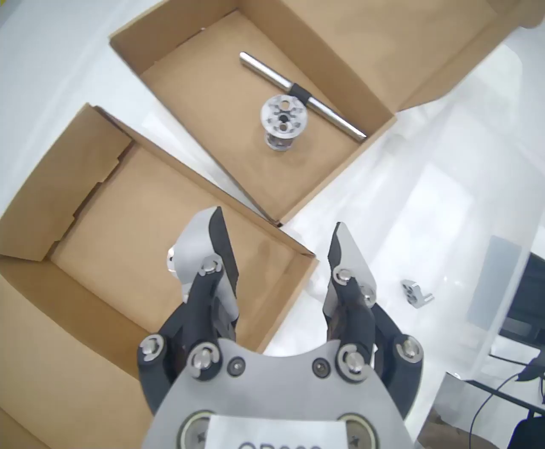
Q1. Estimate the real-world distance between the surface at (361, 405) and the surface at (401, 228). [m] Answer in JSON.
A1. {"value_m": 0.328}

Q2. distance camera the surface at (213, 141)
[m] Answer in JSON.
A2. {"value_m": 0.293}

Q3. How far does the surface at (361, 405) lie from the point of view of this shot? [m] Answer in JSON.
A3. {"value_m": 0.052}

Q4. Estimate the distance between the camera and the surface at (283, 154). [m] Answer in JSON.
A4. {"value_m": 0.307}

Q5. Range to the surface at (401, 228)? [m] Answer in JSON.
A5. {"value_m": 0.318}

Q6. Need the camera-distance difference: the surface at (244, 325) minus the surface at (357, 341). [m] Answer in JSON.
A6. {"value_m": 0.209}

